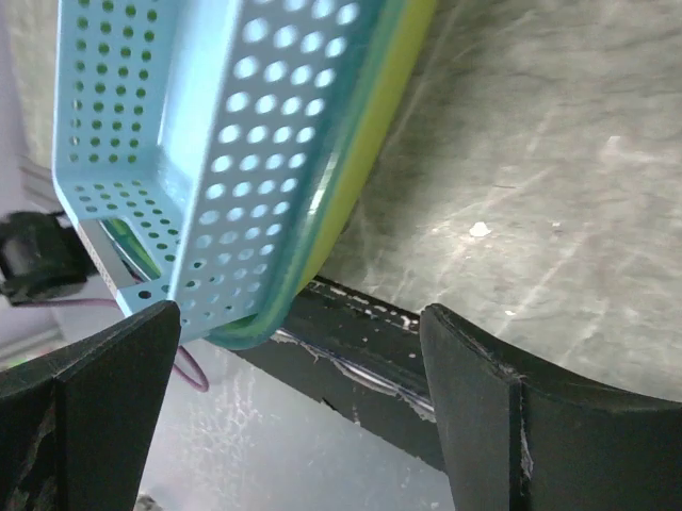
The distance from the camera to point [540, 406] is 72 millimetres.
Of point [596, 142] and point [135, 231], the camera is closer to point [596, 142].
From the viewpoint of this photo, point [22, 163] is 679 millimetres away.
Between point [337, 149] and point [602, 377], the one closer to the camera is point [337, 149].
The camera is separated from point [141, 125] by 381 millimetres.
